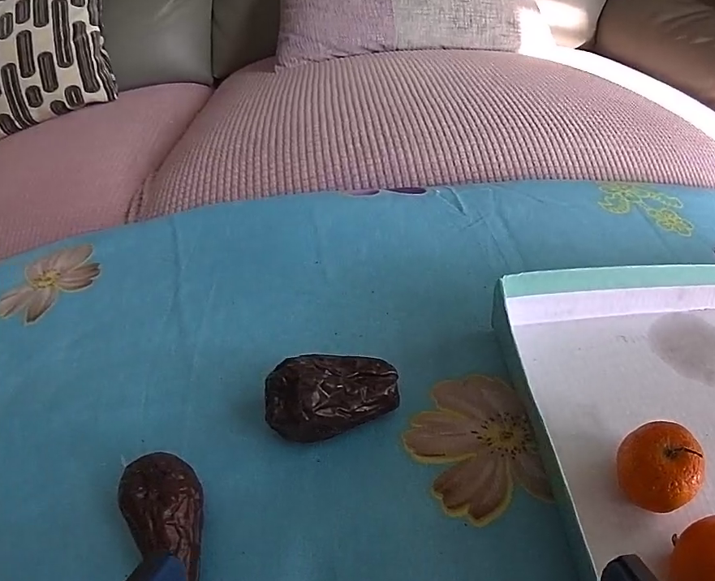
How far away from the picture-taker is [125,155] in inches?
20.94

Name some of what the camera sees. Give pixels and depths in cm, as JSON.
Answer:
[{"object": "worktop", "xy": [300, 292], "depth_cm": 27.0}]

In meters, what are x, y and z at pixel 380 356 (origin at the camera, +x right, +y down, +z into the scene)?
(0.011, 0.031, 0.233)

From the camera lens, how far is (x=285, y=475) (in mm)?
188

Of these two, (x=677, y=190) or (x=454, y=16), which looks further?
(x=454, y=16)

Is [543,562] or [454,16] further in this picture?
[454,16]

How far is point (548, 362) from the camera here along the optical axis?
219 mm

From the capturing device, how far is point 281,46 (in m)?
0.65

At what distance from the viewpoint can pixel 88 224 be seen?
0.43 meters

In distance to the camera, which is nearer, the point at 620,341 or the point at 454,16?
the point at 620,341

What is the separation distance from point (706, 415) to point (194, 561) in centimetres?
23.1

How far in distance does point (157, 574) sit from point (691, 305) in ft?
0.94

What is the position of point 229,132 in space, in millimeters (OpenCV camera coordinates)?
(-131, -168, 489)

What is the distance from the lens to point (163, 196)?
429 millimetres

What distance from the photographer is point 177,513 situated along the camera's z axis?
15.6 centimetres

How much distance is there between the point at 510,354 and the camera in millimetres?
207

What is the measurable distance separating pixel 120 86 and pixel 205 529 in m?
0.83

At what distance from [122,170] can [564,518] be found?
20.94 inches
